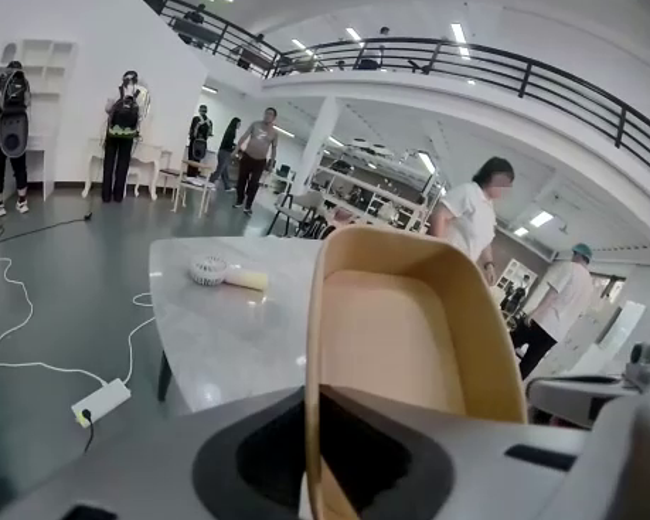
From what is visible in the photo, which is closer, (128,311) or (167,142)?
(128,311)

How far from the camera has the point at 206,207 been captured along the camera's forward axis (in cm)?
292.5

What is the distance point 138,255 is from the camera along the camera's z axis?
4.411 feet

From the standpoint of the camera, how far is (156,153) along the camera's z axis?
216.8 cm

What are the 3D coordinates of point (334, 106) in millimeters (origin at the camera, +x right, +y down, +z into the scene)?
(189, -2568, 3238)

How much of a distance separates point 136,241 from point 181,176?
1.15m

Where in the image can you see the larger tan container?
(418, 335)

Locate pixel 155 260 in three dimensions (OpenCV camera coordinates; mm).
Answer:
(-298, -6, 315)

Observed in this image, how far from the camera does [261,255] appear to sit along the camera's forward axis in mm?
502

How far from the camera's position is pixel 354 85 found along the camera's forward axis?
9.483ft

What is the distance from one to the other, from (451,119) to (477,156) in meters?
1.56

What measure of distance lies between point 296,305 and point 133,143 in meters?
3.06

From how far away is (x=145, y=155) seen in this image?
81.42 inches

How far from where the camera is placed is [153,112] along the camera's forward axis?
2.10 m

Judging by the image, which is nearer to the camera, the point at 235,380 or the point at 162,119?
the point at 235,380

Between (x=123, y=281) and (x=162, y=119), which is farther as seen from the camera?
(x=162, y=119)

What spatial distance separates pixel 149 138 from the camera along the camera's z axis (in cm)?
223.2

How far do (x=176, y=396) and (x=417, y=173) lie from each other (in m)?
3.20
